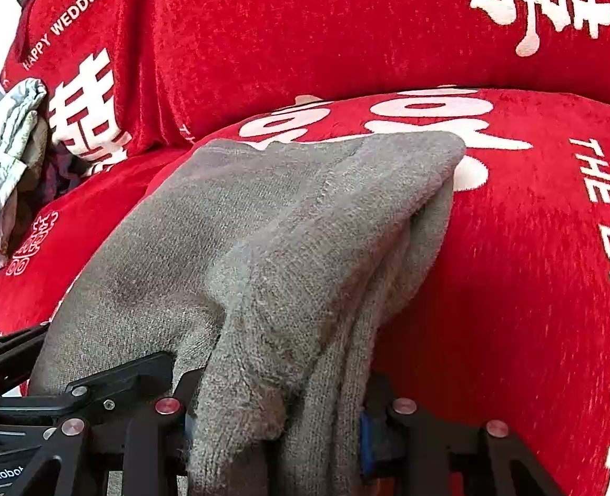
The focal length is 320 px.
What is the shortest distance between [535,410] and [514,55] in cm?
34.4

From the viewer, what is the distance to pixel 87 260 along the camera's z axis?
1.315 feet

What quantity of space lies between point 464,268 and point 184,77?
0.469 m

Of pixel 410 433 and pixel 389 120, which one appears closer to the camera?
pixel 410 433

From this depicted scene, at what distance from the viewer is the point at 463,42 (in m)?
0.268

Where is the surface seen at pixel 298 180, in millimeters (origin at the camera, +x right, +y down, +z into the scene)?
(-3, -38, 178)

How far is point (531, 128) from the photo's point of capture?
0.230 meters

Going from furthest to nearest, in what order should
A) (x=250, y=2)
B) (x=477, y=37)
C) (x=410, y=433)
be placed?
(x=250, y=2) → (x=477, y=37) → (x=410, y=433)

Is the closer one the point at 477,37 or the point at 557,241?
the point at 557,241

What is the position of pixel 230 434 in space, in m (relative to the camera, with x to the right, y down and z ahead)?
(-0.018, 0.046, 0.069)

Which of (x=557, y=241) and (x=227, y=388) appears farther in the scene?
(x=557, y=241)

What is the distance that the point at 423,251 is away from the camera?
132 millimetres

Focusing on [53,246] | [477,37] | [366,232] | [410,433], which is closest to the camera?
[410,433]

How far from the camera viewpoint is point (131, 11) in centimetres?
37.6

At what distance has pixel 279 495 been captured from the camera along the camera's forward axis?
6.9 cm

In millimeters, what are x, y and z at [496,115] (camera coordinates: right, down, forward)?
(191, -133, 261)

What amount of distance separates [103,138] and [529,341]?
2.526 ft

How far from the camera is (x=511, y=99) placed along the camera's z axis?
27.8 cm

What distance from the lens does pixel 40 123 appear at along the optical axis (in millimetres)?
608

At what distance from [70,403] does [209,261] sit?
93mm

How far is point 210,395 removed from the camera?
79mm

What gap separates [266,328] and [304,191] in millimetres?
88

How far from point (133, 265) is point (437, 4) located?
36.1 cm
